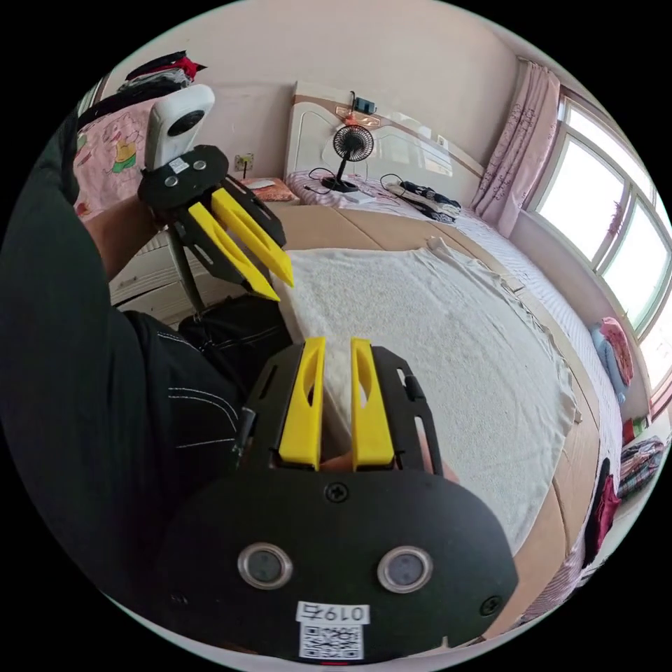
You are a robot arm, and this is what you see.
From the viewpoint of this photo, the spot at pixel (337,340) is 0.245 meters away.
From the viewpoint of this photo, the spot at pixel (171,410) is 0.132 meters away.
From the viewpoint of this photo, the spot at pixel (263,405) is 0.074 meters away.
